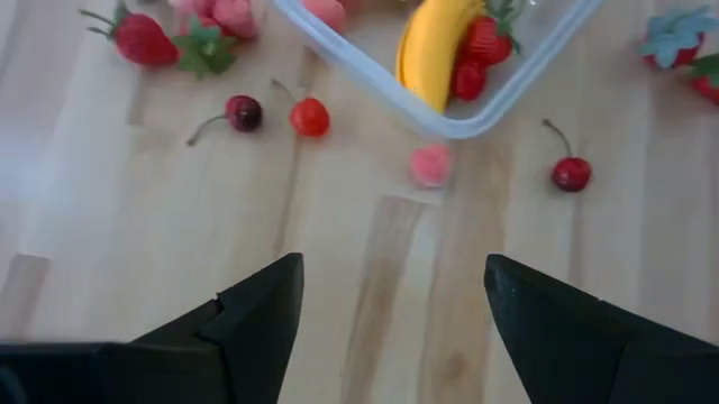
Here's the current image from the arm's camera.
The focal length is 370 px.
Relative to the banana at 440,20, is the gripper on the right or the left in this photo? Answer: Left
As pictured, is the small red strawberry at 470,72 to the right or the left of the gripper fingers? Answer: Right
